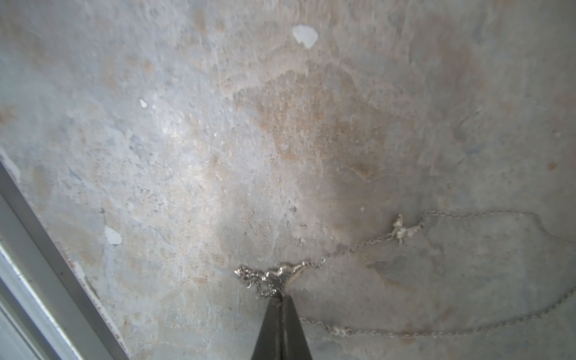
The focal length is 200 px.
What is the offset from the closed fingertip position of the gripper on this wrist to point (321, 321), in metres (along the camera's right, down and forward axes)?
(0.021, 0.011, 0.006)

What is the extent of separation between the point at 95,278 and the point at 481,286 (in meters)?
0.188

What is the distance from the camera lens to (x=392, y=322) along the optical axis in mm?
103

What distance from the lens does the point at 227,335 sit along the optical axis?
0.101 m

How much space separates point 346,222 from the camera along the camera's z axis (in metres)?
0.093

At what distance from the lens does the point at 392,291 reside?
0.100 metres

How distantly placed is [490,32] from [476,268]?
0.320ft

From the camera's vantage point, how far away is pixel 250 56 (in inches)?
3.13

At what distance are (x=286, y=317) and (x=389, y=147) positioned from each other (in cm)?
7.8

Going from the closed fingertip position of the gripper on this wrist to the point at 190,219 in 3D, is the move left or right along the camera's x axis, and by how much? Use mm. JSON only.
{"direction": "left", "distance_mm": 40}

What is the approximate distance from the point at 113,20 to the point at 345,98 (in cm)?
9.3

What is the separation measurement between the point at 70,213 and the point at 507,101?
7.63 inches

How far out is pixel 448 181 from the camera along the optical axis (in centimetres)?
9.1

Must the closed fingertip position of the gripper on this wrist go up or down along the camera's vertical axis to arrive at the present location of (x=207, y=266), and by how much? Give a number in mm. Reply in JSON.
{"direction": "up", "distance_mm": 18}

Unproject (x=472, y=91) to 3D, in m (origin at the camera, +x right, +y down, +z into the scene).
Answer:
(0.081, -0.039, 0.085)

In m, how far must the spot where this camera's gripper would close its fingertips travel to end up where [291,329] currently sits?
0.023

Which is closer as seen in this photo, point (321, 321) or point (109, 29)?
point (109, 29)

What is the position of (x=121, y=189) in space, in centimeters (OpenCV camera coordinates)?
(-6.8, 0.0, 8.7)

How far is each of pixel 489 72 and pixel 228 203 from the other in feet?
0.397

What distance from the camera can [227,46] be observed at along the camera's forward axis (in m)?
0.079

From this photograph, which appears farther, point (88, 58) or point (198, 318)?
point (198, 318)

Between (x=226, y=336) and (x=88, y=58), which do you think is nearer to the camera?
(x=88, y=58)

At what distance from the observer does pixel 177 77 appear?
80 millimetres

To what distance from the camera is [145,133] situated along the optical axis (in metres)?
0.083

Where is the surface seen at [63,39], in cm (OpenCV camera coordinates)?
(-8.2, -5.4, 7.7)
